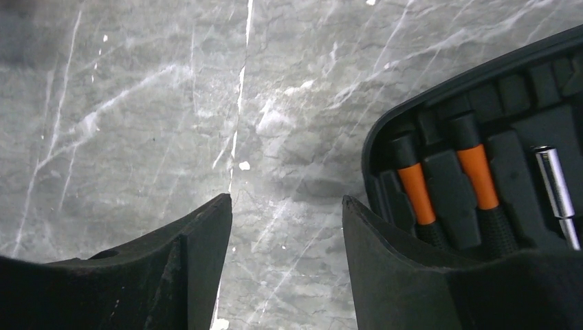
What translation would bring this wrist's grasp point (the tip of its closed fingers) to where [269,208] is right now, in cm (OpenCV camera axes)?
(-1.2, 1.1, 4.8)

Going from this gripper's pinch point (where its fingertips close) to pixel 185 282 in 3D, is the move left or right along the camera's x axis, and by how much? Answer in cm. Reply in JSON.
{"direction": "left", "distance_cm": 2.7}

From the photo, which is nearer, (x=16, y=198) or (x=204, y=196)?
(x=204, y=196)

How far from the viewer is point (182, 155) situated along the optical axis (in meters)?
0.204

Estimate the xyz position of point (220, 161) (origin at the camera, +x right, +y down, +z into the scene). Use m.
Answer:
(-0.051, -0.002, 0.199)

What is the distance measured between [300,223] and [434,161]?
0.297 feet

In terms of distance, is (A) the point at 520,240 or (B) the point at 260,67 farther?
(B) the point at 260,67

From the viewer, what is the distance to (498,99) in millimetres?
153

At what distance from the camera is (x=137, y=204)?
0.720 feet

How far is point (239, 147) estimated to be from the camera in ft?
0.636

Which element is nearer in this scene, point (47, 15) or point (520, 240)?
point (520, 240)

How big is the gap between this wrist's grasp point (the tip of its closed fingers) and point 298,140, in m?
0.049

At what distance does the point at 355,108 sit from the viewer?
0.174 metres

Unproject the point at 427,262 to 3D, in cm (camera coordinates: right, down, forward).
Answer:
(3.0, 2.3, 6.8)

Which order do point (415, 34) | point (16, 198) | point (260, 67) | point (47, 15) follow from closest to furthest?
point (415, 34) < point (260, 67) < point (47, 15) < point (16, 198)

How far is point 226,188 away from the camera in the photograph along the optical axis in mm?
201

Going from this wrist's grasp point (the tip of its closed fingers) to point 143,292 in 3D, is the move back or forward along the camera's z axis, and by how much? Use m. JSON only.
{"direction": "back", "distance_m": 0.084}

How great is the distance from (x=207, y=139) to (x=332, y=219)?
9.7 centimetres

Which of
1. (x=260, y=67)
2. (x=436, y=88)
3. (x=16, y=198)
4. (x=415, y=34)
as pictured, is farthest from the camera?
(x=16, y=198)

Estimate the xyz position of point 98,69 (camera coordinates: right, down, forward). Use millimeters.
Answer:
(-138, -65, 205)

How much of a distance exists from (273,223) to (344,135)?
0.075m

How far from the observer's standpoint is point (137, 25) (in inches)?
7.59

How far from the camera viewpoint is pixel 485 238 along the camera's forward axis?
0.488 ft

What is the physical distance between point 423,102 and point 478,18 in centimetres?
6.1

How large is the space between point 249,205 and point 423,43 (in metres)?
0.142

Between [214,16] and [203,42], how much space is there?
0.016 m

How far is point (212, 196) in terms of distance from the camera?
0.205 metres
